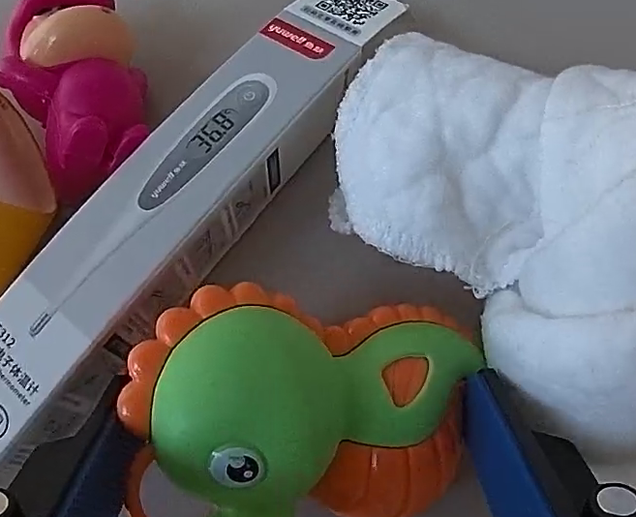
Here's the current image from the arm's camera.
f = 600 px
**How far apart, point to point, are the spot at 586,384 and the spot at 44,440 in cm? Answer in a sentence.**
They're about 11.2 cm apart.

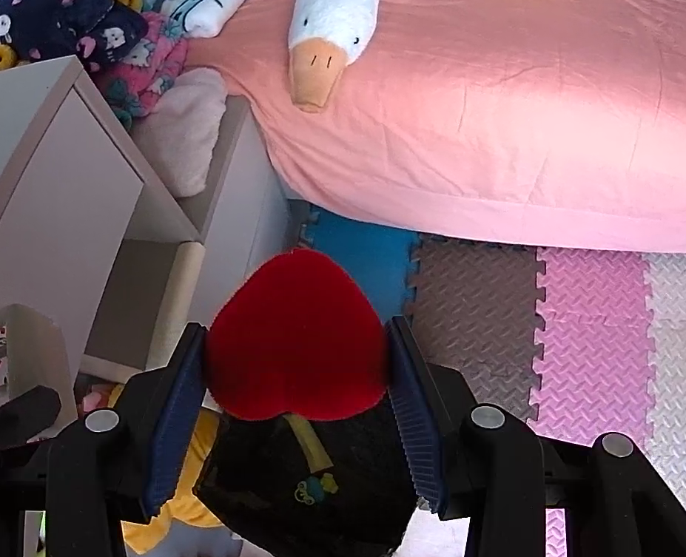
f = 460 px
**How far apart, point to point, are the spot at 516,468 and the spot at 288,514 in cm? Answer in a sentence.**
They're about 82.4 cm apart.

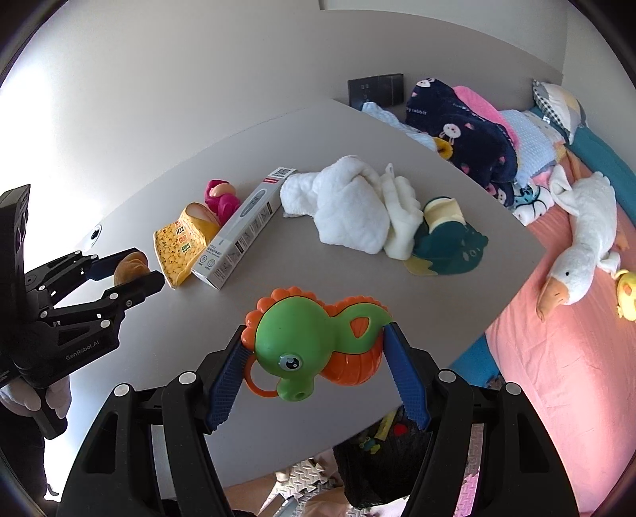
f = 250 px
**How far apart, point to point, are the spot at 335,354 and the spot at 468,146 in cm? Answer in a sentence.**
They're about 48.5 cm apart.

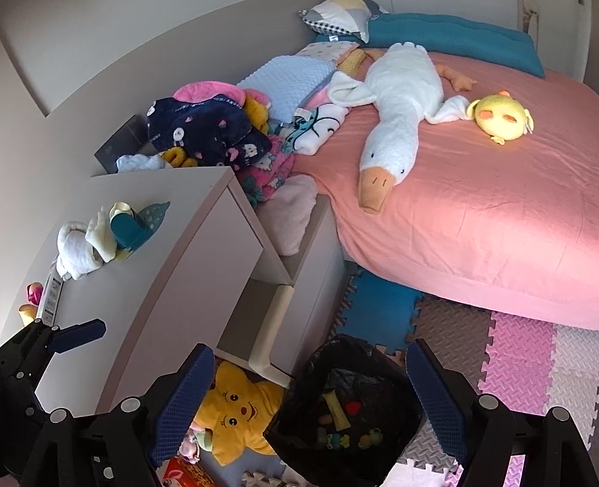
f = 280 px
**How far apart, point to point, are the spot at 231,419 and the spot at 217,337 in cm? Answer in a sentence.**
They're about 52.3 cm apart.

